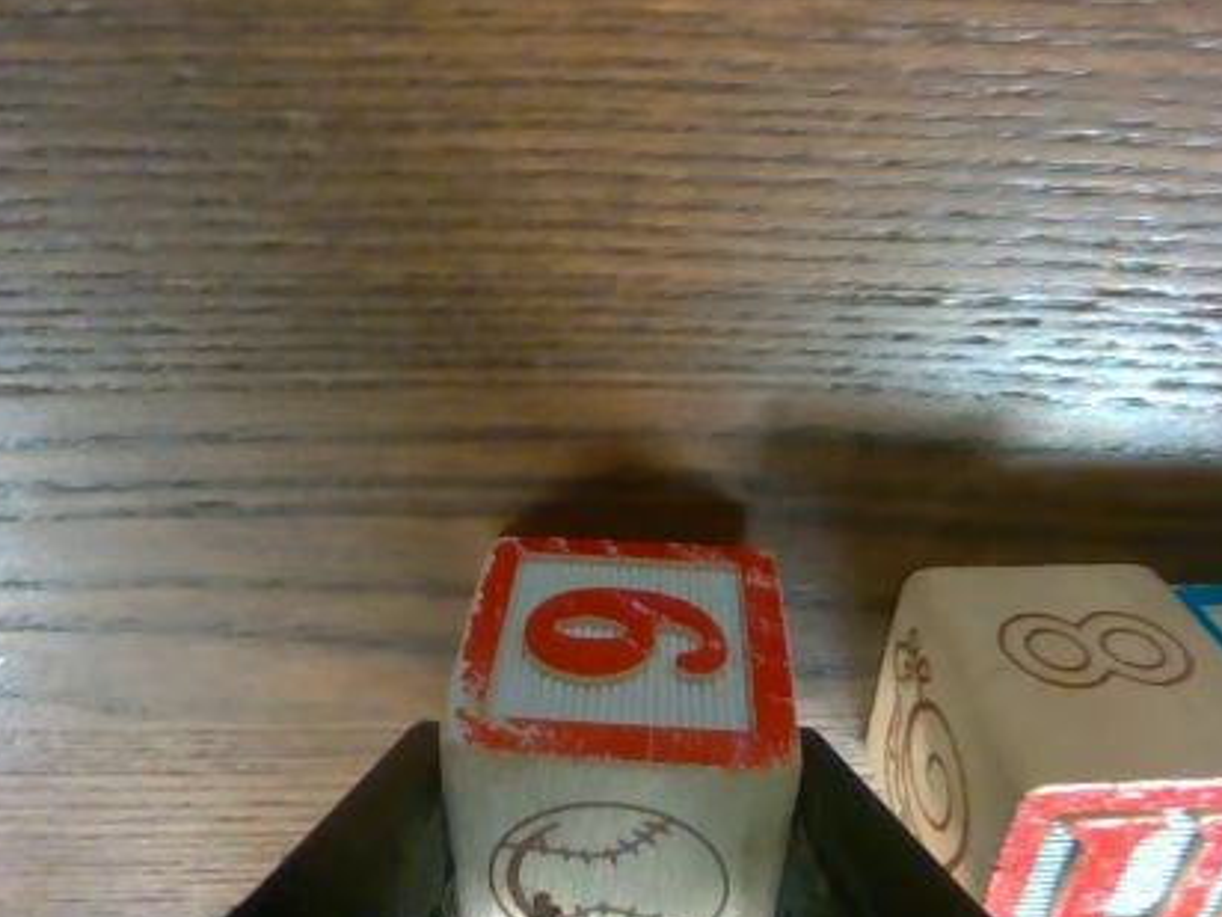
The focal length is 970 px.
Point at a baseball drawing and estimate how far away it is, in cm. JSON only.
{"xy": [606, 871], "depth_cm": 8.1}
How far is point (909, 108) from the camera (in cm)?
8.3
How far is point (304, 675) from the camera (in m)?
0.109
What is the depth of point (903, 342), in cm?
9.4
